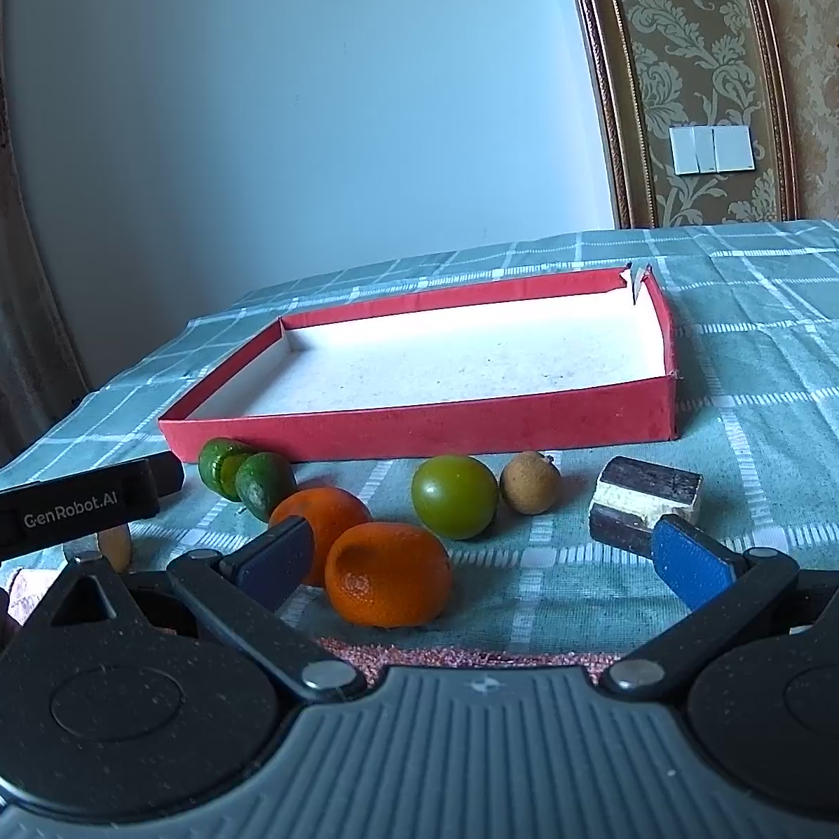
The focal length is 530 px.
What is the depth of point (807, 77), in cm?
80.8
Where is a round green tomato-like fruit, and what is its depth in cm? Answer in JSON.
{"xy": [455, 496], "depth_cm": 19.8}
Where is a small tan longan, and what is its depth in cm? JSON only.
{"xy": [530, 482], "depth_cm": 20.7}
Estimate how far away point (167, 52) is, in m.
0.74
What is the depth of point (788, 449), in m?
0.21
